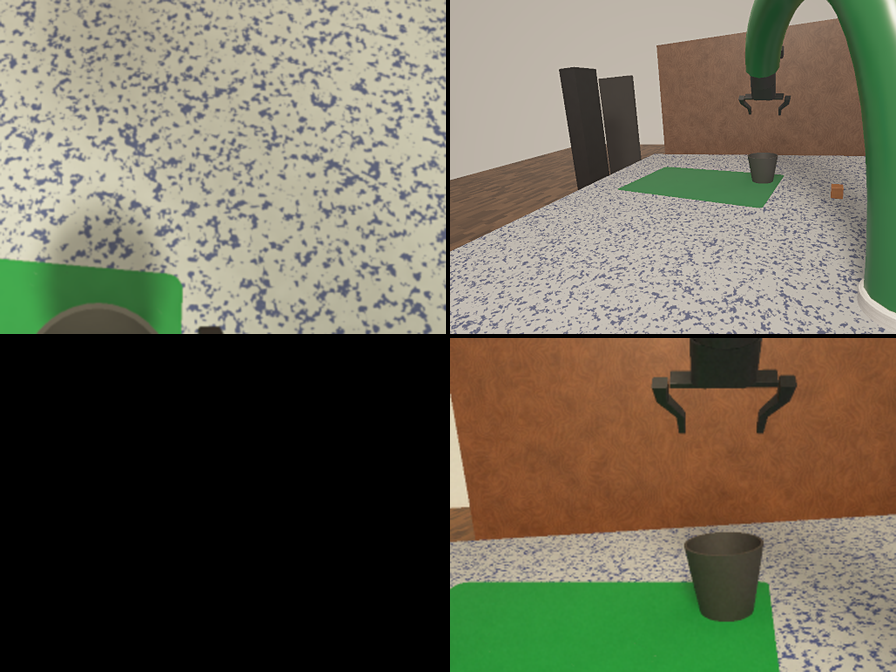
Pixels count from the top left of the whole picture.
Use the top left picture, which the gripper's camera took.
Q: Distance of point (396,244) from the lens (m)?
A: approx. 0.375 m
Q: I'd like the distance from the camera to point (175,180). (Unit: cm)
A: approx. 36.7 cm
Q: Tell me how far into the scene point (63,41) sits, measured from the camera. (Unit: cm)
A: approx. 40.8 cm
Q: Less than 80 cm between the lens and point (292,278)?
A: yes
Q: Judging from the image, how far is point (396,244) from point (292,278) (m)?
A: approx. 0.083 m
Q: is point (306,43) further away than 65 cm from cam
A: no
